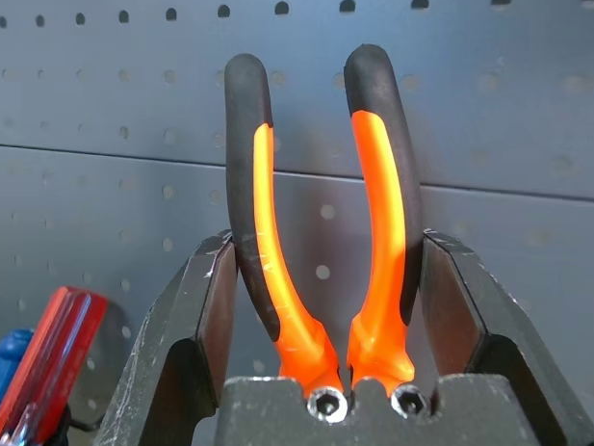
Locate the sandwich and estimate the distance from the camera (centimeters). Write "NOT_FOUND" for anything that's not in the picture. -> NOT_FOUND
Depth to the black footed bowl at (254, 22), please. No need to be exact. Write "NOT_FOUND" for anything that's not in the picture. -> NOT_FOUND
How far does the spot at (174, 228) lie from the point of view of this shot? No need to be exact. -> about 18 cm
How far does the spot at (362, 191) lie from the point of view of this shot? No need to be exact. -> about 15 cm
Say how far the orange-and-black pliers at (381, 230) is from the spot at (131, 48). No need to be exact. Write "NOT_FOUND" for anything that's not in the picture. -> about 14 cm
